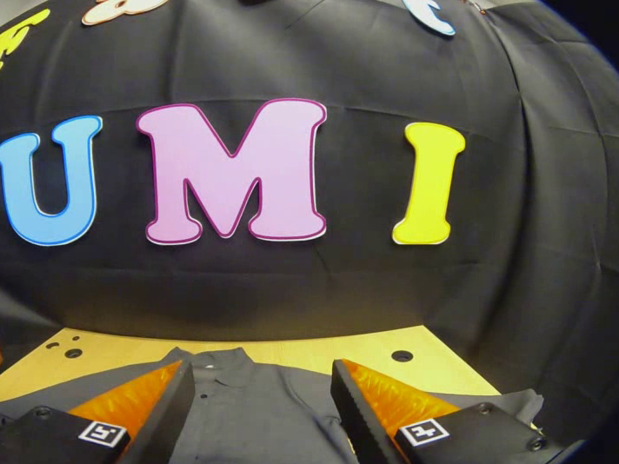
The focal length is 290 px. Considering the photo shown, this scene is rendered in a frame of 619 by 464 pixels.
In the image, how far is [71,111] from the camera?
1.146 feet

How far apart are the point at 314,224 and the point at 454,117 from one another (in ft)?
1.496

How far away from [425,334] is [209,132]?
766 mm

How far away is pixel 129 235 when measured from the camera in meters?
0.463

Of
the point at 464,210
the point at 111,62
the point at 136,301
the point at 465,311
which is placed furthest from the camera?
the point at 465,311

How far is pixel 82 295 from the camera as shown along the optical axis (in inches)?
18.98

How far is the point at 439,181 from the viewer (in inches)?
23.12

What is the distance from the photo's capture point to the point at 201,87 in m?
0.423

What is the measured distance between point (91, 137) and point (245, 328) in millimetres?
594

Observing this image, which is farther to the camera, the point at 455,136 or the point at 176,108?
the point at 455,136

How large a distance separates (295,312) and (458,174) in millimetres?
543

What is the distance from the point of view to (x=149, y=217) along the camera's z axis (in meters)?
0.462

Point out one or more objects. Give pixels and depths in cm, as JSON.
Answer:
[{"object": "table", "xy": [309, 353], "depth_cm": 61.5}]

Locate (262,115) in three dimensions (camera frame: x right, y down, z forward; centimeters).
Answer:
(-7.7, -24.3, 46.3)

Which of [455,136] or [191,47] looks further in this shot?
[455,136]

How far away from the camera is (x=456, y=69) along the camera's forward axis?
523mm

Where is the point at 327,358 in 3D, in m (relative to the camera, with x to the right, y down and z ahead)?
(0.053, 0.331, 0.590)

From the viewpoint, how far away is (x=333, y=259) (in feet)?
1.925
